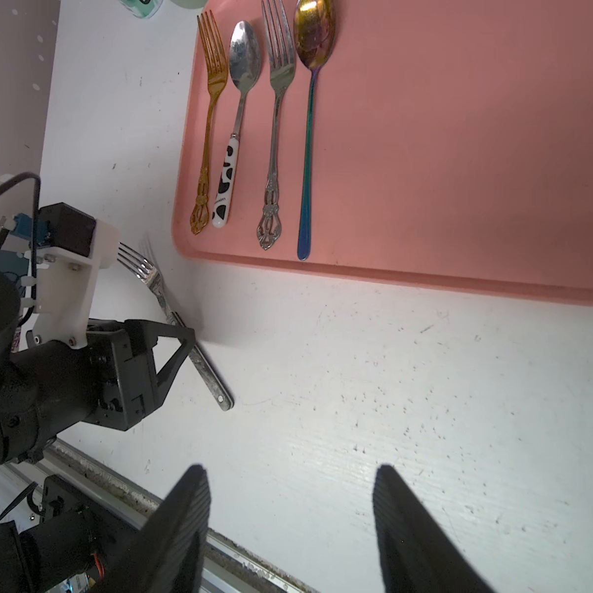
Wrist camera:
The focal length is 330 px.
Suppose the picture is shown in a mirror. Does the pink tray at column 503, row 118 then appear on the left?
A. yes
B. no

A

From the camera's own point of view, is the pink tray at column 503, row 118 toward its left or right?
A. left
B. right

B

